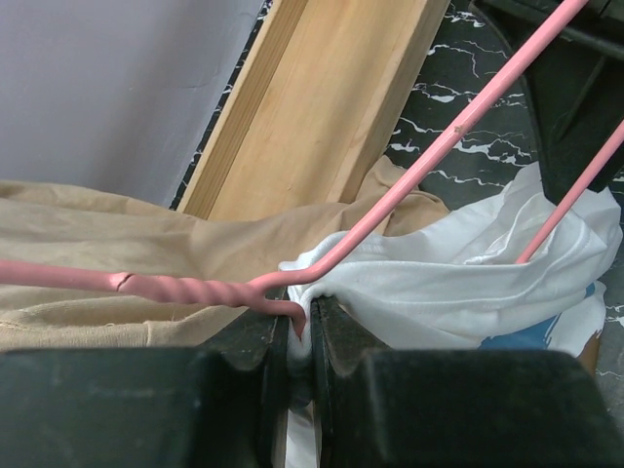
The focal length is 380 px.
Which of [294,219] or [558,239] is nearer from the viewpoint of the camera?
[558,239]

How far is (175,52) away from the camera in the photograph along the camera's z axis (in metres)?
0.578

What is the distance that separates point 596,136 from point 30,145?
0.574 m

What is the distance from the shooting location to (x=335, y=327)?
9.2 cm

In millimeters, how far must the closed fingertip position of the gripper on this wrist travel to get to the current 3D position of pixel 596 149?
165

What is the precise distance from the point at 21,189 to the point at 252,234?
22.5 cm

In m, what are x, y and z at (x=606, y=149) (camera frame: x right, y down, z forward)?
(0.141, -0.040, 0.176)

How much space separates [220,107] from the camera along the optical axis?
0.633m

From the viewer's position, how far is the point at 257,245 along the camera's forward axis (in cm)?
38.5

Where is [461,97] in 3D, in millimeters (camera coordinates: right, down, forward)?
(179, -159, 433)

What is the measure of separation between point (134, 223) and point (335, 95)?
0.306 m

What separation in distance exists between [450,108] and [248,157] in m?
0.284

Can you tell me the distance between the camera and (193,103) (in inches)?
24.66

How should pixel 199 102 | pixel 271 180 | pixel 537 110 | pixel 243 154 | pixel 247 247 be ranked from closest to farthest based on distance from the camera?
pixel 537 110, pixel 247 247, pixel 271 180, pixel 243 154, pixel 199 102

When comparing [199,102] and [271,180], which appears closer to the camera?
[271,180]

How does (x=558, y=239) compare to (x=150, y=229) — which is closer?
(x=558, y=239)

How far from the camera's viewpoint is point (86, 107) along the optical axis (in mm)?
510

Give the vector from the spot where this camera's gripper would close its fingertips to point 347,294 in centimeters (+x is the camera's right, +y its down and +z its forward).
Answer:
(1.7, 0.2, -1.1)

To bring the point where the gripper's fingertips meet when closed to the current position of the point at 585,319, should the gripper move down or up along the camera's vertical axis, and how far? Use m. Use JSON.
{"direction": "down", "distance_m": 0.046}

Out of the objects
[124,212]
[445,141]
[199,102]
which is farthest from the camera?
[199,102]

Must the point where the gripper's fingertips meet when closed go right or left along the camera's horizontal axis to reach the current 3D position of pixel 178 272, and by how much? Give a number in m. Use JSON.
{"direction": "left", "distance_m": 0.102}

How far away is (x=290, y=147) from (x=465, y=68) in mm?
236

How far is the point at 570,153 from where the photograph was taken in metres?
0.198

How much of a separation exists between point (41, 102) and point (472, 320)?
1.777ft

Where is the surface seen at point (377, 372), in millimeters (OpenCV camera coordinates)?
(6, 12, 33)

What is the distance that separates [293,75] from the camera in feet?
1.832

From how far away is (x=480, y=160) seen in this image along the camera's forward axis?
1.332ft
